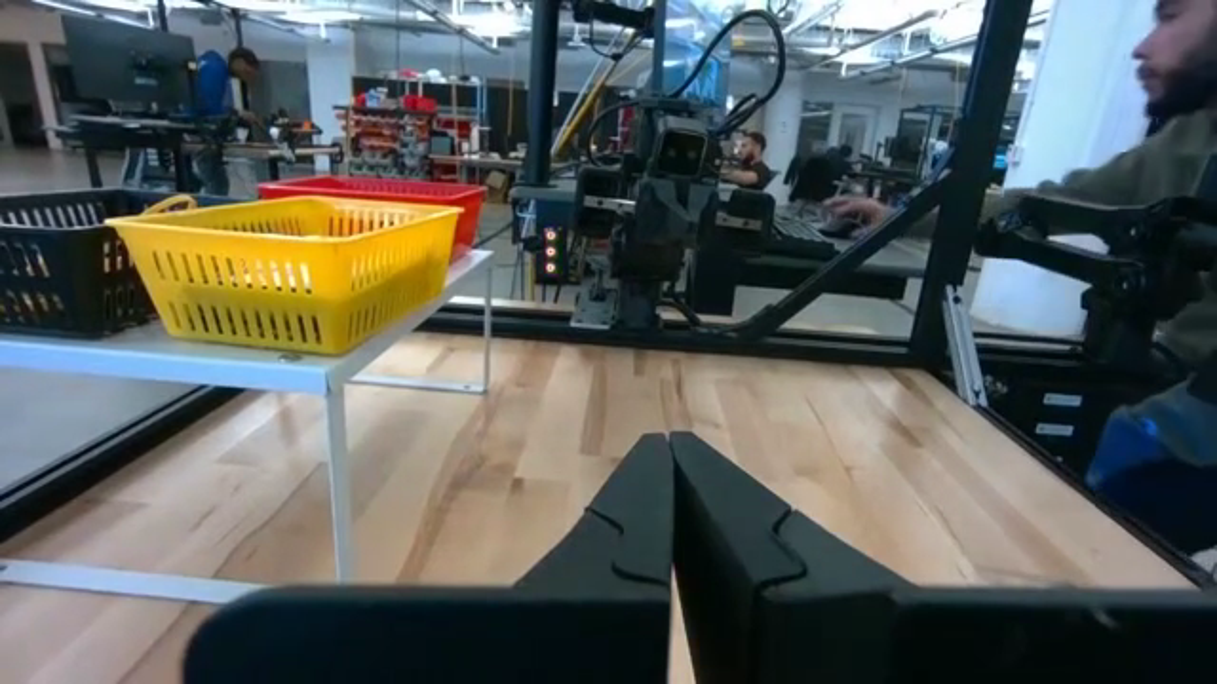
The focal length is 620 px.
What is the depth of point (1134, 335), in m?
0.72
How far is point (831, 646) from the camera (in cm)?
4.5
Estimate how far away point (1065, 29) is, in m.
2.44
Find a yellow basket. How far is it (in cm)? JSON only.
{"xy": [280, 274], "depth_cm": 27.2}
